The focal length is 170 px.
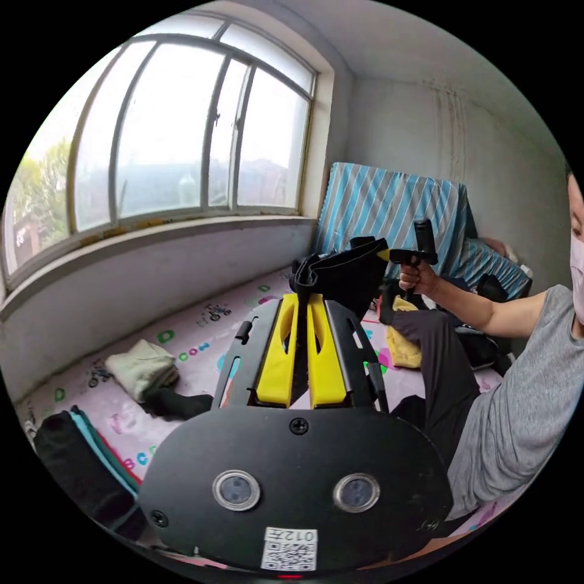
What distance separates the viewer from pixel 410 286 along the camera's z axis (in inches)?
13.18
